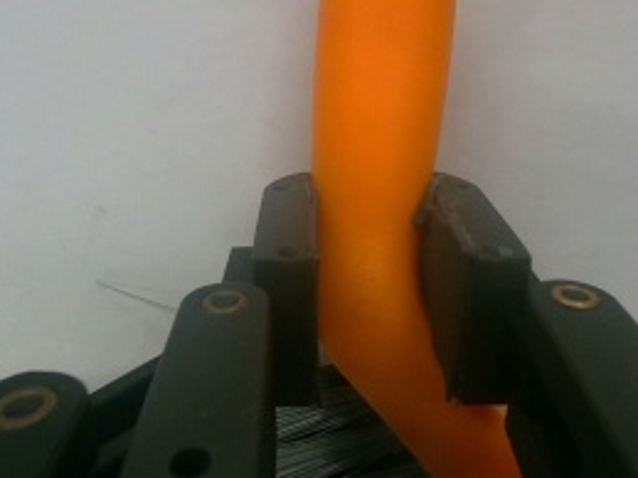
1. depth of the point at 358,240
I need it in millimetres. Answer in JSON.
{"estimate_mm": 88}
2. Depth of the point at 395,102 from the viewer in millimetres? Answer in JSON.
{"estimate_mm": 84}
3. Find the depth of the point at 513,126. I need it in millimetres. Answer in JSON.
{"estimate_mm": 118}
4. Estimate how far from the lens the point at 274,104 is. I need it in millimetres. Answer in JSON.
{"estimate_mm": 122}
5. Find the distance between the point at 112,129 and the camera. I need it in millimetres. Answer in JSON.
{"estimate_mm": 124}
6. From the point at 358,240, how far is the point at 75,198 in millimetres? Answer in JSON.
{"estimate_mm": 71}
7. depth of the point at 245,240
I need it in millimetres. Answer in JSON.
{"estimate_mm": 118}
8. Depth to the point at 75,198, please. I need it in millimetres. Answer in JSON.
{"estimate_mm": 122}
